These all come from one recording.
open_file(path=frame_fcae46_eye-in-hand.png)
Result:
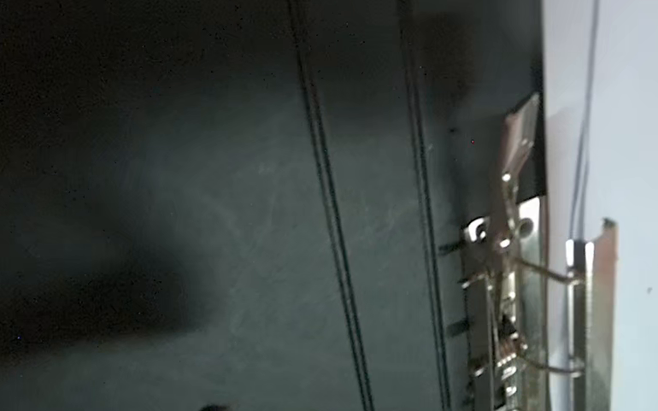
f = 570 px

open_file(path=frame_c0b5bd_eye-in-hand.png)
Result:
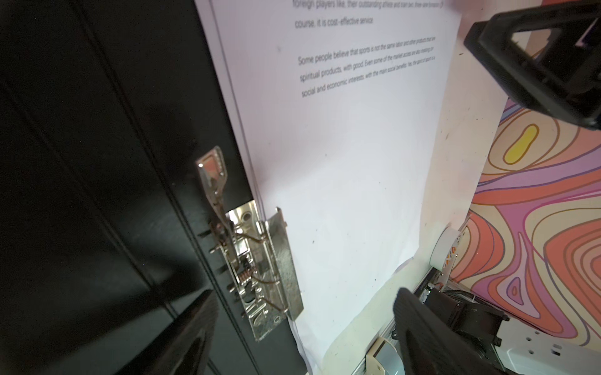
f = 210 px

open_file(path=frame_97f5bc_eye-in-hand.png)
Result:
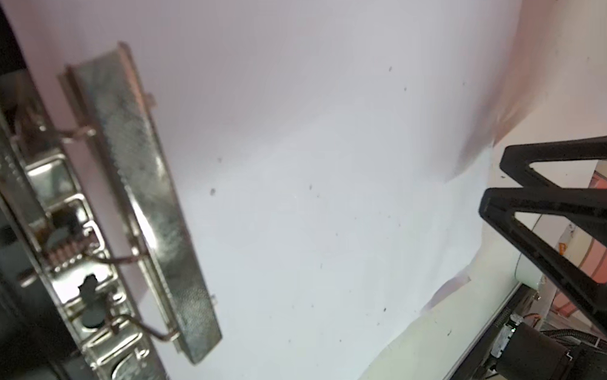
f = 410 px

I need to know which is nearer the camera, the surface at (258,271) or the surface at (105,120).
The surface at (105,120)
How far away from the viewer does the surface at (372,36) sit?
5.1 inches
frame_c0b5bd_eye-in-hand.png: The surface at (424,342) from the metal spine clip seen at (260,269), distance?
3.2 inches
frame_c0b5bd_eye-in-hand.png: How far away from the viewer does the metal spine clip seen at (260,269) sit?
4.7 inches
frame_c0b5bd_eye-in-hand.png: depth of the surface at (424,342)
2.8 inches
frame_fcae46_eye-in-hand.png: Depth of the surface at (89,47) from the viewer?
3.5 inches
